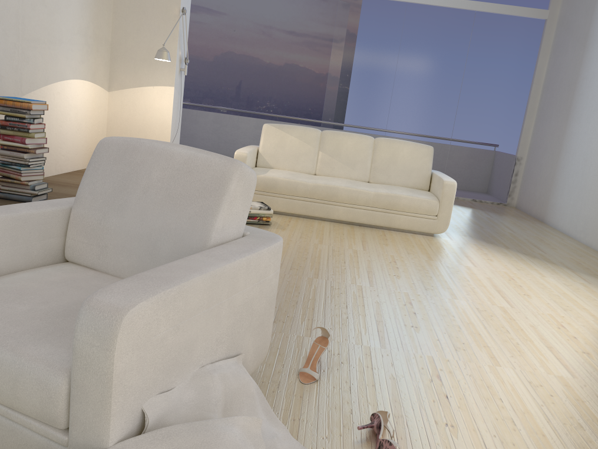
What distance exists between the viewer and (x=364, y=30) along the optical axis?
7.72m

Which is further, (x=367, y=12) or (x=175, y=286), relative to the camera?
(x=367, y=12)

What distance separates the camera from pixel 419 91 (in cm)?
784

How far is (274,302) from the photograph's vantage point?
1.92m

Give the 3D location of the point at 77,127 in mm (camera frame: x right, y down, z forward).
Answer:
(-2135, -934, 5034)

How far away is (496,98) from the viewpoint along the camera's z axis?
7783 mm

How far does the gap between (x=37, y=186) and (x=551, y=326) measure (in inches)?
136

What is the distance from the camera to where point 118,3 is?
539cm

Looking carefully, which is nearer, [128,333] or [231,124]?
[128,333]

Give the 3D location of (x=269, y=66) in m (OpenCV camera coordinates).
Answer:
(-0.75, -4.03, 13.32)

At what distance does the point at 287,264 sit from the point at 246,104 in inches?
405

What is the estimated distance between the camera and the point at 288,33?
1341cm

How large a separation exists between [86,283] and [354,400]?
105cm

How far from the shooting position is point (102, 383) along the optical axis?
3.82 ft

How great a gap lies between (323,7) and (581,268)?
1120cm

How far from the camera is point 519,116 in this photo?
781cm

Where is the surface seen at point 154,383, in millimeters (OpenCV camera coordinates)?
(-359, 395, 1293)

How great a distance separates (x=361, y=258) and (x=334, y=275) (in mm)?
552

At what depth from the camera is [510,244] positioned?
17.2ft

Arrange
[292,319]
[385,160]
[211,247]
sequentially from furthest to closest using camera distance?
[385,160]
[292,319]
[211,247]

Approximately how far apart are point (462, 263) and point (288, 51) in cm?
1060

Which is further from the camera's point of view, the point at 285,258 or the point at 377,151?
the point at 377,151

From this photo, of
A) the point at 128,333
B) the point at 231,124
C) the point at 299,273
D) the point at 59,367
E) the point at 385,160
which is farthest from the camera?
the point at 231,124
